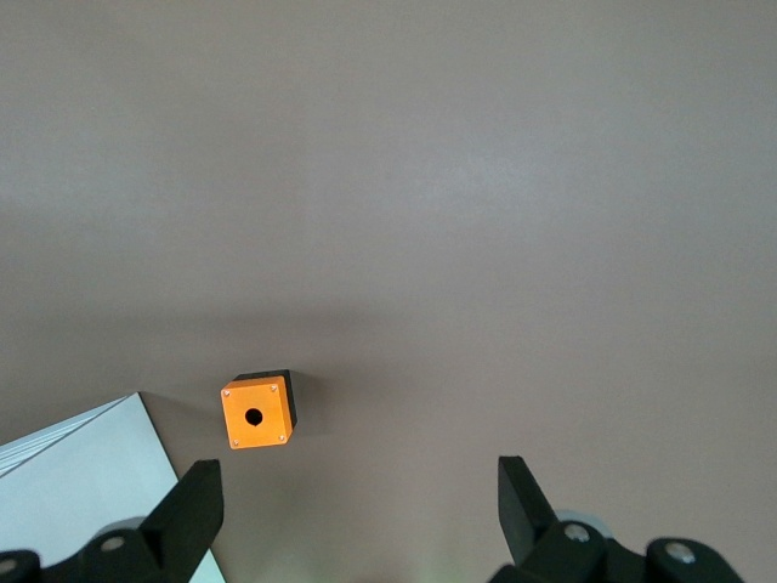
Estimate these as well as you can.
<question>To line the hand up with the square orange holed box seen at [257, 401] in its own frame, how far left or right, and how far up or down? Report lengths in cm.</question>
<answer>left: 14.8; down: 11.9</answer>
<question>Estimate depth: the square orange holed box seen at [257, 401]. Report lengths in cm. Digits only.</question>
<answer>57.2</answer>
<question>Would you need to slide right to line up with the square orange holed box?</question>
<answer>No.</answer>
